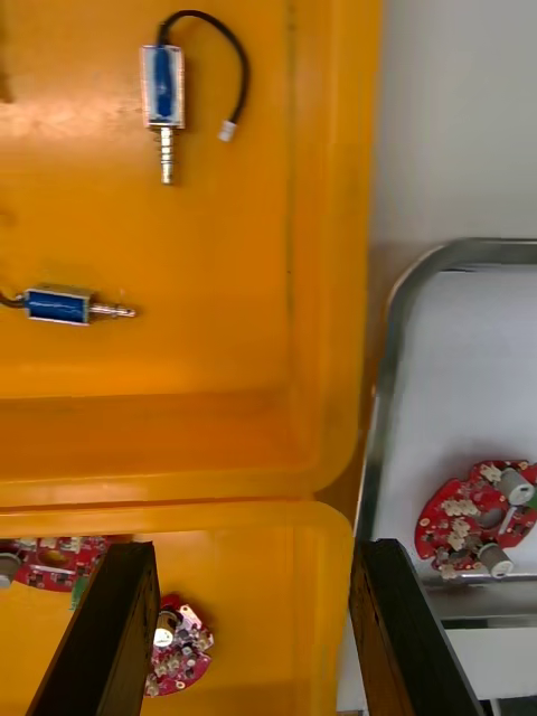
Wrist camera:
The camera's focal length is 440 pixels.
- deeper object, the spot at (49, 652) vs the spot at (290, 54): the spot at (49, 652)
- Euclidean the spot at (59, 128)–the spot at (49, 652): 0.356 m
- lens-to-spot at (39, 553) distance: 0.277 m
- camera-to-spot at (84, 141) distance: 0.199 m
- estimated 3D distance, the spot at (365, 376) to the spot at (84, 141): 0.179 m
